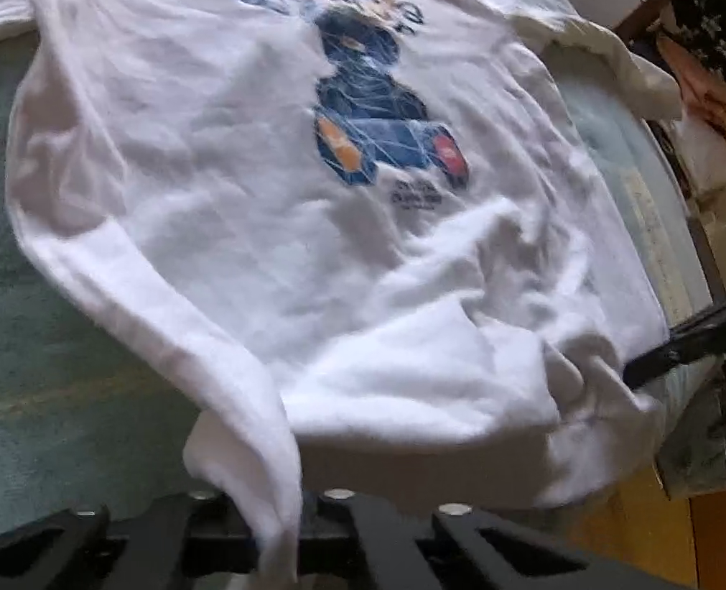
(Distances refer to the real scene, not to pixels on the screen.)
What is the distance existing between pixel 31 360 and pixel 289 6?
0.195 meters

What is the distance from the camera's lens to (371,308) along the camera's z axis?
18.0 cm

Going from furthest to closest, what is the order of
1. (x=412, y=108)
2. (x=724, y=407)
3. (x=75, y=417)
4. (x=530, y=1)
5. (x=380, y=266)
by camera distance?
(x=724, y=407) → (x=530, y=1) → (x=412, y=108) → (x=380, y=266) → (x=75, y=417)

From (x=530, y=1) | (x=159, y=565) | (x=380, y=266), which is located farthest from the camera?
(x=530, y=1)

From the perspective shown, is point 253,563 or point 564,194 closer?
point 253,563

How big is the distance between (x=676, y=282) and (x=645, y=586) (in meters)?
0.484

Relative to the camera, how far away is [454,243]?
211mm

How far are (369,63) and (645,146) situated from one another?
17.98 inches

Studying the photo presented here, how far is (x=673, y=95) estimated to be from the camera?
610 millimetres

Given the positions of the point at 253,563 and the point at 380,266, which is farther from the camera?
the point at 380,266

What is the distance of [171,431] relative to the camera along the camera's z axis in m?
0.164

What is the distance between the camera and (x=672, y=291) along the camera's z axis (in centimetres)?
45.0

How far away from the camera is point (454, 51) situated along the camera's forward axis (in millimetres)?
288

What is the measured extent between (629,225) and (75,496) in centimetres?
45.0

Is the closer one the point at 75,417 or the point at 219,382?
the point at 219,382

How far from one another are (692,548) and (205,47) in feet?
6.140

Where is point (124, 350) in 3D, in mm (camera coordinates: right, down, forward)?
(-78, 18, 164)

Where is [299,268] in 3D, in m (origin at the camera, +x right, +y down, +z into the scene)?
(-0.020, -0.009, 0.174)

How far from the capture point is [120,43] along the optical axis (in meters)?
0.172

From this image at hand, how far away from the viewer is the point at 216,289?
0.511 feet

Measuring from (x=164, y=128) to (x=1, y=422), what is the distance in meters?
0.110

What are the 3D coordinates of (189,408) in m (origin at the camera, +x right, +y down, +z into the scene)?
(-0.057, 0.038, 0.169)

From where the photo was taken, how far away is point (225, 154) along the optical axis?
0.575 ft
